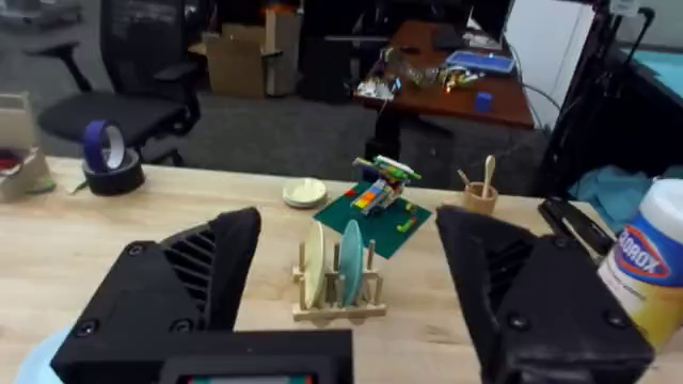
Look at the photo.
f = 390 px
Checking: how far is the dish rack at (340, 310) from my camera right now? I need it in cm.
52.3 cm

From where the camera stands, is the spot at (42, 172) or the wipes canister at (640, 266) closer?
The wipes canister at (640, 266)

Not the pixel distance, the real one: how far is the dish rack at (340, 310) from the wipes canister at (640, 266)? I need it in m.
0.368 m

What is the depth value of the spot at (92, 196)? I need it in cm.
70.6 cm

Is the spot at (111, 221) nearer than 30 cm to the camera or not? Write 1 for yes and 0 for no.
0

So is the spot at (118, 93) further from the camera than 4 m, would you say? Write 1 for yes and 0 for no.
0

